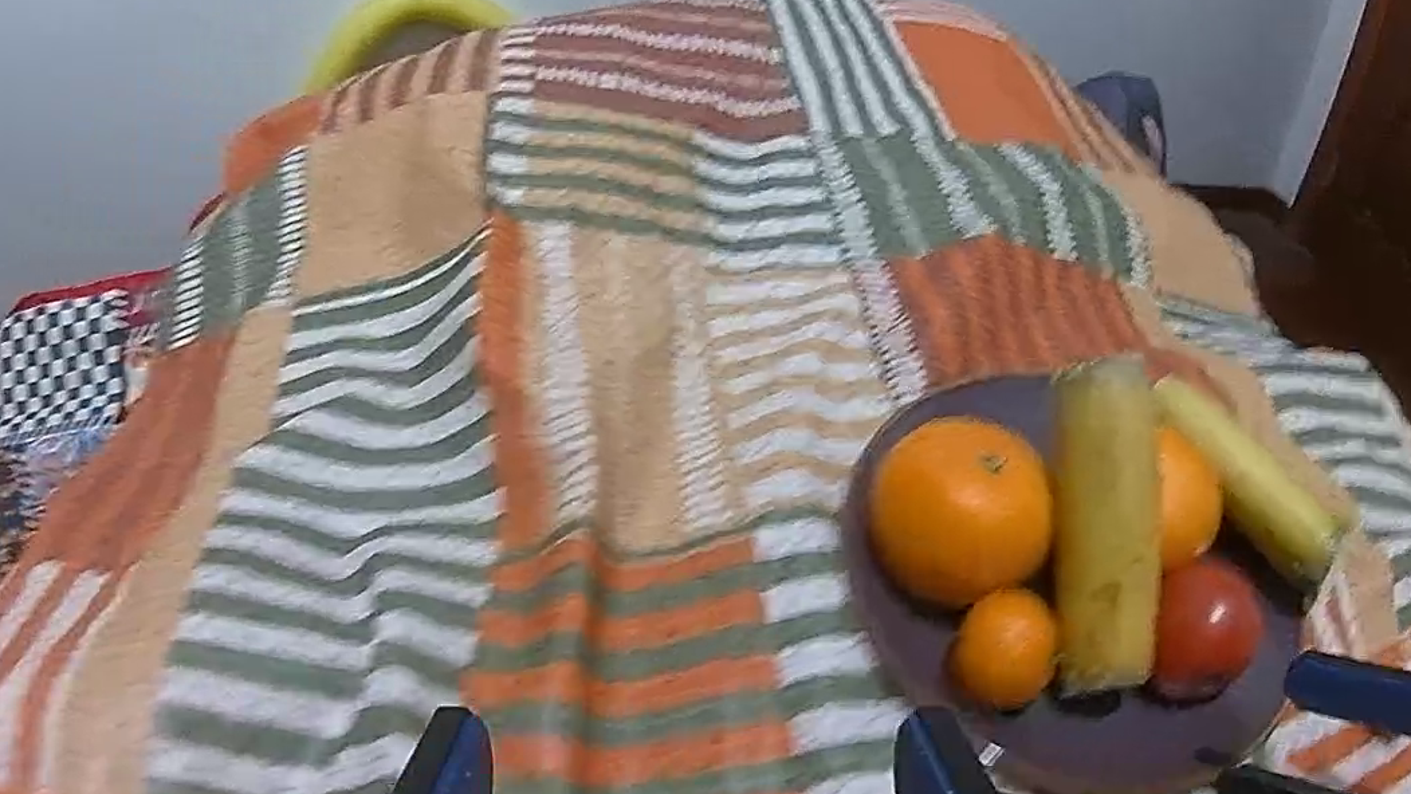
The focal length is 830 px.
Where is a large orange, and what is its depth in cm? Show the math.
Location: (959, 503)
Edge pixels: (922, 424), (995, 590)
Apparent size = √((995 - 922)² + (590 - 424)²) = 181 px
Real size ≈ 6.2 cm
Depth = focal length · real size / apparent size = 830 · 6.2 / 181 = 28.4 cm
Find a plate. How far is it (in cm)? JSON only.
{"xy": [1138, 746], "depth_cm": 24.8}
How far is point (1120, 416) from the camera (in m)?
0.236
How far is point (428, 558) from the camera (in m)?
0.292
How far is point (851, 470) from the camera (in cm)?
32.1
